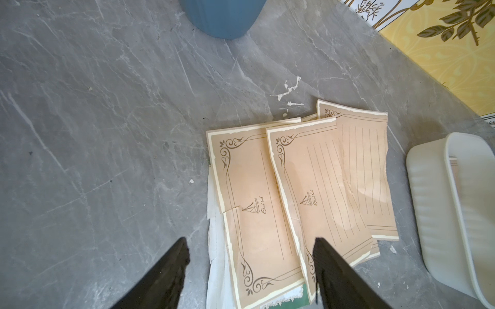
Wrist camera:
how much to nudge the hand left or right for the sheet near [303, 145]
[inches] 2.9 inches to the right, more or less.
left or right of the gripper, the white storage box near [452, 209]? Right, judging by the image.
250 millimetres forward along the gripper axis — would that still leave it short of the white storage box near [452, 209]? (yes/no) No.
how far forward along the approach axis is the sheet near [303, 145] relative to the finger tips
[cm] 14.5 centimetres ahead.
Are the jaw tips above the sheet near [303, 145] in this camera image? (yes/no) No.
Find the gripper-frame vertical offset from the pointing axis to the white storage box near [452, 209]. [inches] Shift 3.8 inches down.
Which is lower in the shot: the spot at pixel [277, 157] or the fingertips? In the shot, the fingertips appear lower than the spot at pixel [277, 157].
